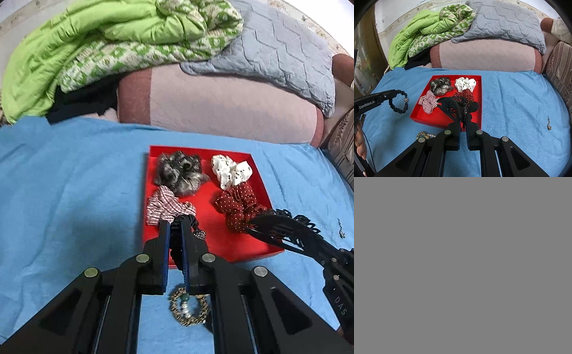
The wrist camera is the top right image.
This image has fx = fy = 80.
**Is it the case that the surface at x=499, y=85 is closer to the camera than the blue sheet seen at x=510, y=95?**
No

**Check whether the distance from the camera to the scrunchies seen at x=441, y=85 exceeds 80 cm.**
No

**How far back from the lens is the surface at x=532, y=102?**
Approx. 26 cm

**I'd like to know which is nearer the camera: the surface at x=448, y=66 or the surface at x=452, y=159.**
The surface at x=452, y=159

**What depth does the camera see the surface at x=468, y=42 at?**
Approx. 41 cm

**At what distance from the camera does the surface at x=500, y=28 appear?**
Approx. 32 cm

